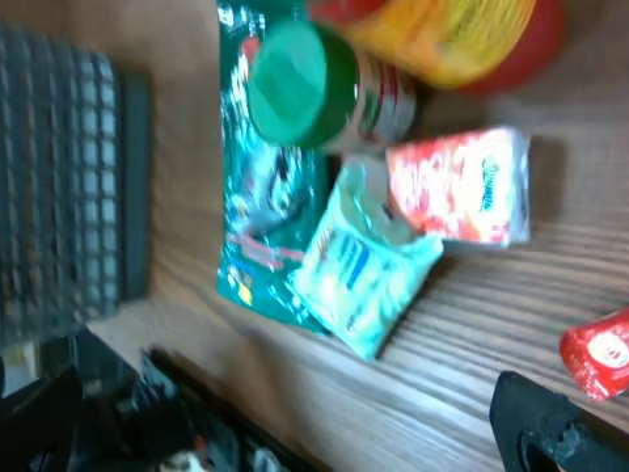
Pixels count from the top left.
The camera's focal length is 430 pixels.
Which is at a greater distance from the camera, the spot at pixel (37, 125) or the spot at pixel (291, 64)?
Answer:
The spot at pixel (37, 125).
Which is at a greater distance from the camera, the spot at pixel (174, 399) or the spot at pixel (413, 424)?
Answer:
The spot at pixel (174, 399).
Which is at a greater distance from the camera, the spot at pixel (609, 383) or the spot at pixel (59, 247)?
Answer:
The spot at pixel (59, 247).
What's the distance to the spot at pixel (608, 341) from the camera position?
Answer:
19.0 centimetres.
